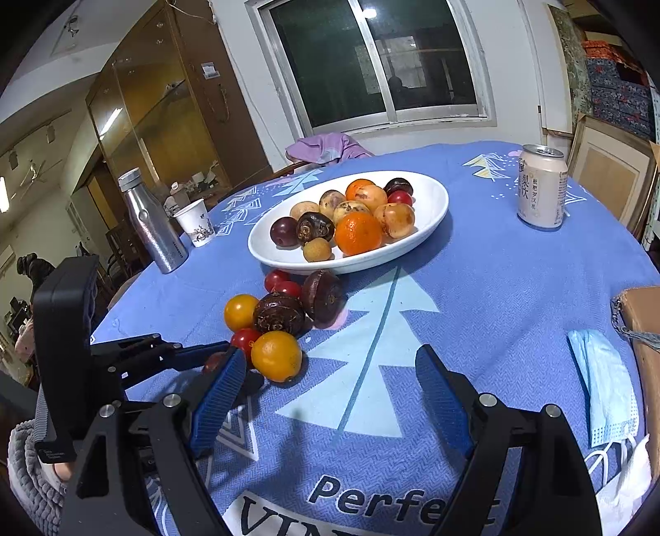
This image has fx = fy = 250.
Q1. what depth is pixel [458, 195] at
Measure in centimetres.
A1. 32.6 cm

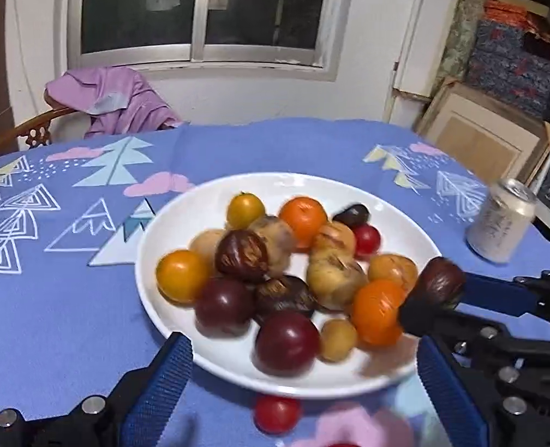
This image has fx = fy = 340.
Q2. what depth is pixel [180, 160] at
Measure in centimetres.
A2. 43.9 cm

